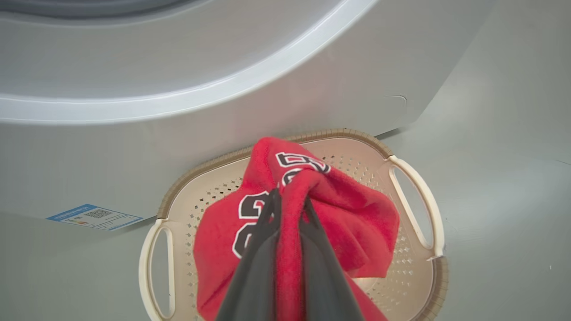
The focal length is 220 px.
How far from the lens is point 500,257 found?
40.1 centimetres

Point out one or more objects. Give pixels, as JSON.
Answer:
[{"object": "clothes", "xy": [357, 218]}]

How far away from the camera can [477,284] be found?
37.8 centimetres

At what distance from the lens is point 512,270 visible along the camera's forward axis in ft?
1.29

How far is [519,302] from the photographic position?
0.37 metres

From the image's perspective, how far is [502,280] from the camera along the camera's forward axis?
384mm

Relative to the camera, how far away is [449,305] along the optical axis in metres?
0.36
